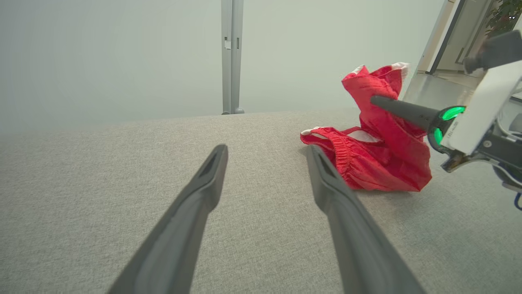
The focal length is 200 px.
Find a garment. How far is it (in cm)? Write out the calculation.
Pixel: (377, 151)
Edge pixels: (359, 67), (368, 189)
Apparent size = √((368 - 359)² + (189 - 67)²) = 122 px
Physical size ≈ 17.2 cm
Distance = focal length · physical size / apparent size = 200 · 17.2 / 122 = 28.2 cm
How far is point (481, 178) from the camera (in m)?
0.337
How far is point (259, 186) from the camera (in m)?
0.260
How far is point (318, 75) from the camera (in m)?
0.861
